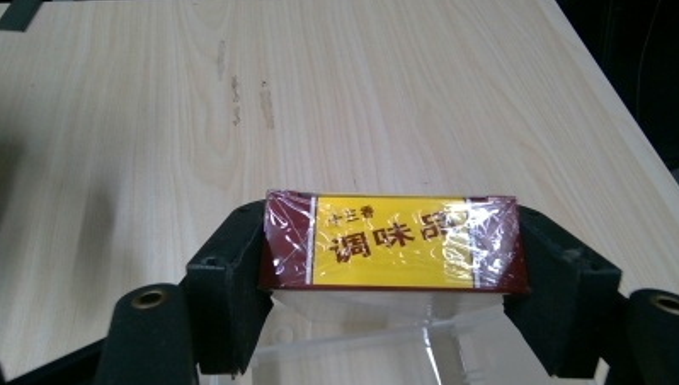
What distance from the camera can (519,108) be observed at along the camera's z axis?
0.321m

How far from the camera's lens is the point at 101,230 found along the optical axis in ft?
0.793

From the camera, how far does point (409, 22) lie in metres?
0.365

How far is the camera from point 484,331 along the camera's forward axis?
225 mm

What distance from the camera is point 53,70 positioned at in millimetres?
303

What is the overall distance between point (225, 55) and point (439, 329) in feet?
0.913

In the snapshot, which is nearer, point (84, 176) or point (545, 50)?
point (84, 176)

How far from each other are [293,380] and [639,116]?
4.239 ft

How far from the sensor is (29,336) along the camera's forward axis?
0.686ft

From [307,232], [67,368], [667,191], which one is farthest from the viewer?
[667,191]

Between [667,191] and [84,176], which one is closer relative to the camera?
[84,176]

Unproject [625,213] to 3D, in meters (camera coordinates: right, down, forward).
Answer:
(0.221, 0.016, 0.278)

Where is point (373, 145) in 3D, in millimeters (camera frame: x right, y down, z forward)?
(27, -36, 290)

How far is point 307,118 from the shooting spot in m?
0.299

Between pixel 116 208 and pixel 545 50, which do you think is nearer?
pixel 116 208

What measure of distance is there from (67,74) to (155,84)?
7.1 centimetres

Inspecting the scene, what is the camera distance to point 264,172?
271 millimetres

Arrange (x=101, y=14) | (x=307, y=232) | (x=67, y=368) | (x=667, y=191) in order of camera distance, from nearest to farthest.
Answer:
(x=67, y=368) < (x=307, y=232) < (x=667, y=191) < (x=101, y=14)

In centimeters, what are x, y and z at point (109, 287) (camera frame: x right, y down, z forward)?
(-13.9, 5.7, 22.5)

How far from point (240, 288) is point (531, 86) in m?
0.348

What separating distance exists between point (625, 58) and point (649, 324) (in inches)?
51.78

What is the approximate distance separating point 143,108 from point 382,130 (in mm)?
188

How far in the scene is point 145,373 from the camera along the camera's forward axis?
50 mm
